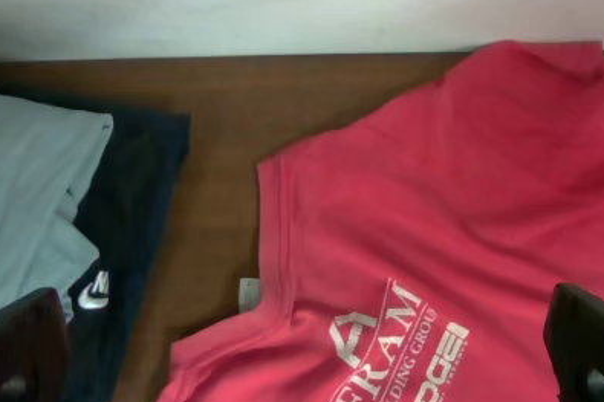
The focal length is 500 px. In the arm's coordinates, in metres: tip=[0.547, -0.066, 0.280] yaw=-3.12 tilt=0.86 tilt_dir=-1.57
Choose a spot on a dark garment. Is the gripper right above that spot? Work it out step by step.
Dark garment: pixel (120, 220)
Where the gripper would land: (293, 337)
Error right in the picture ≈ -0.120 m
Error up in the picture ≈ 0.072 m
Picture right, in the arm's axes = (cos(yaw), sin(yaw)) = (cos(-3.12), sin(-3.12)) = (-1.000, -0.022)
Picture up, in the arm's axes = (-sin(yaw), cos(yaw)) = (0.022, -1.000)
Move = error right · picture right + error up · picture up = -0.120 · (-1.000, -0.022) + 0.072 · (0.022, -1.000) = (0.122, -0.069) m
New position = tip + move = (0.547, -0.066) + (0.122, -0.069) = (0.669, -0.135) m
Length of the move = √(0.122² + (-0.069)²) = 0.140 m
Lined up (within 0.02 m)? 0.140 ≥ 0.02, so no
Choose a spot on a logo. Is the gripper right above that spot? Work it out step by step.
Logo: pixel (92, 298)
Where the gripper would land: (293, 337)
Error right in the picture ≈ -0.131 m
Error up in the picture ≈ 0.020 m
Picture right, in the arm's axes = (cos(yaw), sin(yaw)) = (cos(-3.12), sin(-3.12)) = (-1.000, -0.022)
Picture up, in the arm's axes = (-sin(yaw), cos(yaw)) = (0.022, -1.000)
Move = error right · picture right + error up · picture up = -0.131 · (-1.000, -0.022) + 0.020 · (0.022, -1.000) = (0.131, -0.017) m
New position = tip + move = (0.547, -0.066) + (0.131, -0.017) = (0.678, -0.083) m
Length of the move = √(0.131² + (-0.017)²) = 0.132 m
Lined up (within 0.02 m)? 0.132 ≥ 0.02, so no
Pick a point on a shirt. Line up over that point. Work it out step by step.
Shirt: pixel (494, 191)
Where the gripper would land: (293, 337)
Error right in the picture ≈ 0.160 m
Error up in the picture ≈ 0.111 m
Picture right, in the arm's axes = (cos(yaw), sin(yaw)) = (cos(-3.12), sin(-3.12)) = (-1.000, -0.022)
Picture up, in the arm's axes = (-sin(yaw), cos(yaw)) = (0.022, -1.000)
Move = error right · picture right + error up · picture up = 0.160 · (-1.000, -0.022) + 0.111 · (0.022, -1.000) = (-0.158, -0.115) m
New position = tip + move = (0.547, -0.066) + (-0.158, -0.115) = (0.389, -0.181) m
Length of the move = √((-0.158)² + (-0.115)²) = 0.195 m
Already lined up (within 0.02 m)? 0.195 ≥ 0.02, so no
